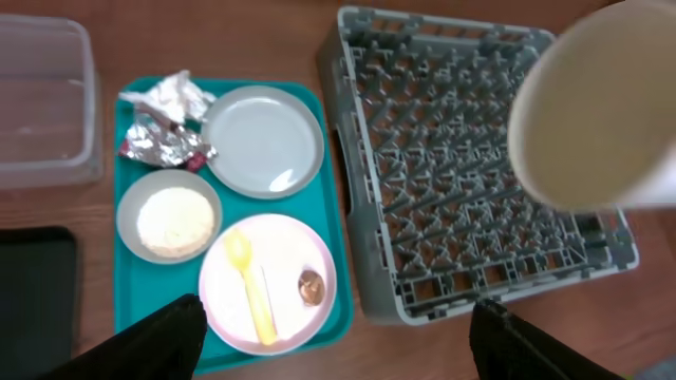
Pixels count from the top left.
Operator: gripper aperture needed for the red-and-silver foil wrapper at (161, 144) in centimetres? Leave out the unit.
Robot: 6.0
Operator: Please identify which of the red-and-silver foil wrapper at (161, 144) and the grey plate at (261, 130) is nearest the camera.
Robot: red-and-silver foil wrapper
Operator: Length of the red-and-silver foil wrapper at (161, 144) (longest side) in centimetres? Leave out the unit.
Robot: 11.6
